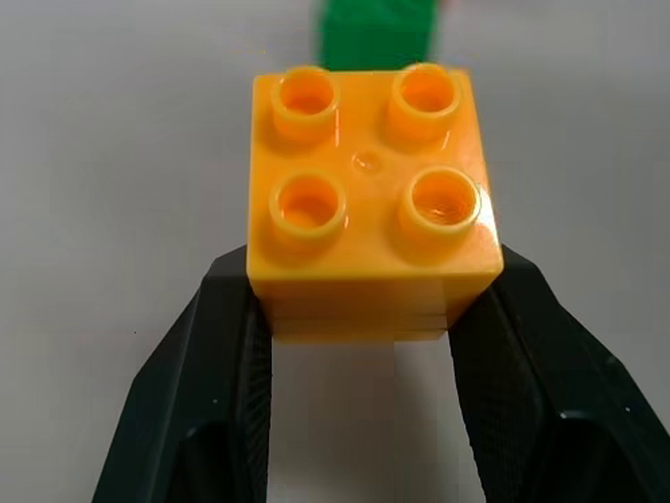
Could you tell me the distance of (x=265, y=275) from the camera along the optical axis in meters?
0.070

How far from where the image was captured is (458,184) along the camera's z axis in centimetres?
7.2

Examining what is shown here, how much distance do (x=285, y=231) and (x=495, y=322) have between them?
30 millimetres

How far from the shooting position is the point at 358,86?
0.082 m

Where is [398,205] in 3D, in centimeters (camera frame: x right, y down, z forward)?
(0.9, -0.6, 7.2)

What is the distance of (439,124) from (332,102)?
1.5 cm

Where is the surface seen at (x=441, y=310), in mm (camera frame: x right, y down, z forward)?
(16, 9, 81)

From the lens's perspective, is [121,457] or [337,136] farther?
[337,136]

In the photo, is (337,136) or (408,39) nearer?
(337,136)

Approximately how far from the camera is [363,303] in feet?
0.257

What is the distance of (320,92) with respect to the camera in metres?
0.079

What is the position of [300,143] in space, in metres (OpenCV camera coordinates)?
(-0.005, -0.016, 0.078)

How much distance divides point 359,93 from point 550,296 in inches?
1.59

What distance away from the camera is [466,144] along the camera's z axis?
0.079 metres

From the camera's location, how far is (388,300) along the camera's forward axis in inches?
3.06

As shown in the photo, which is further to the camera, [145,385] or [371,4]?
[371,4]

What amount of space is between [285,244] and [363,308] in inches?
0.69

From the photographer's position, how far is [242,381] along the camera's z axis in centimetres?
6.3

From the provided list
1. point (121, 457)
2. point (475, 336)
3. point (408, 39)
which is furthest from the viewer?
point (408, 39)

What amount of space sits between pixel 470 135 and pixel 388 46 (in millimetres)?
75

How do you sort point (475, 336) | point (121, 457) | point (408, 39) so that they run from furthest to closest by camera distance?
point (408, 39) > point (475, 336) > point (121, 457)

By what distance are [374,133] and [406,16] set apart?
0.252 ft

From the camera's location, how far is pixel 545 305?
0.072m
